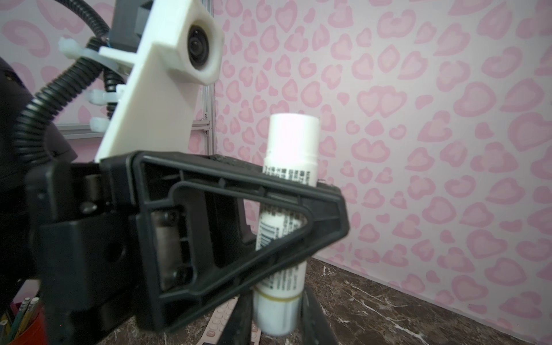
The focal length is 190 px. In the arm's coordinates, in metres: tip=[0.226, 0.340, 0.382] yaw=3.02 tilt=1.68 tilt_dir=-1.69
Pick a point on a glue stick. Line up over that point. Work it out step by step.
Glue stick: at (291, 143)
Spot straight below the gripper: (272, 283)
Error right in the picture ≈ 0.006 m
Error up in the picture ≈ 0.008 m
Picture right, in the arm's axes = (cos(yaw), sin(yaw)) = (cos(3.02), sin(3.02)) = (-0.993, 0.121)
Picture up, in the arm's axes = (-sin(yaw), cos(yaw)) = (-0.121, -0.993)
Move = error right × picture right + error up × picture up = 0.006 × (-0.993, 0.121) + 0.008 × (-0.121, -0.993) = (-0.007, -0.007) m
Target = tip + move = (0.226, 0.340) + (-0.007, -0.007) = (0.219, 0.333) m
Length of the move = √((-0.007)² + (-0.007)²) = 0.010 m
Lined up before the move (within 0.02 m)? 0.010 < 0.02, so yes
